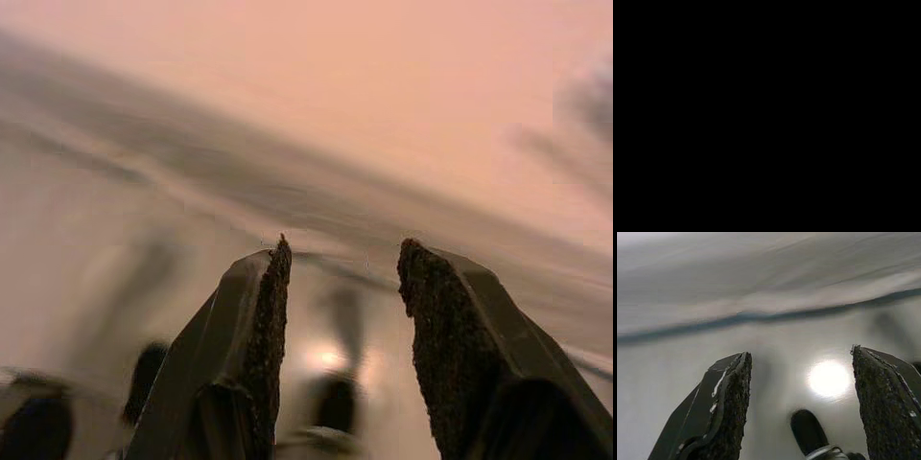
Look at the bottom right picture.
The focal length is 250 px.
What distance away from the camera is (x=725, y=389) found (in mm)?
76

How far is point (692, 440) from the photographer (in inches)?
2.45

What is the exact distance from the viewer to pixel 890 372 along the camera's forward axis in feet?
0.24

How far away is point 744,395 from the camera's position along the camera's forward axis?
0.322 ft

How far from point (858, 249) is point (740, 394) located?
0.800 feet

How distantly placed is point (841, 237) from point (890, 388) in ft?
0.71

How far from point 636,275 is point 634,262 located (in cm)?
2.7

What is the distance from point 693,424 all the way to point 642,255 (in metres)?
0.23

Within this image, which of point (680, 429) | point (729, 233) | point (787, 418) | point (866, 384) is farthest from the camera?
point (787, 418)

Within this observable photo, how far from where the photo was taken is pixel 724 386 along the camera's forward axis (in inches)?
3.00

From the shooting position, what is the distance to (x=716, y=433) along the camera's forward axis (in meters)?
0.07

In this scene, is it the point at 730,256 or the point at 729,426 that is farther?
the point at 730,256

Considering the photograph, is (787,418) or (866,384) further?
(787,418)

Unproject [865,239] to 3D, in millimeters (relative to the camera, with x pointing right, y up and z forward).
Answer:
(101, 111, 254)

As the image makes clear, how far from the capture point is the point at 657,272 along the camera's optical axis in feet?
0.89

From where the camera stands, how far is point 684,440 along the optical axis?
63 mm

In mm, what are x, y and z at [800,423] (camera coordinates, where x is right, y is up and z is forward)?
(78, -188, 617)

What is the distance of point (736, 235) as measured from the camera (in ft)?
0.76

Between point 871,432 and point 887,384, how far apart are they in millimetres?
21

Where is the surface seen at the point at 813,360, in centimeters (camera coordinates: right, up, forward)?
(11.6, -3.9, 64.8)

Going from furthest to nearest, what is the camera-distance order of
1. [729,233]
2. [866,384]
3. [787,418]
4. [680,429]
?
[787,418]
[729,233]
[866,384]
[680,429]

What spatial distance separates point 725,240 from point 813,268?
0.12 m

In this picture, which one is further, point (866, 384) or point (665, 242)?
point (665, 242)
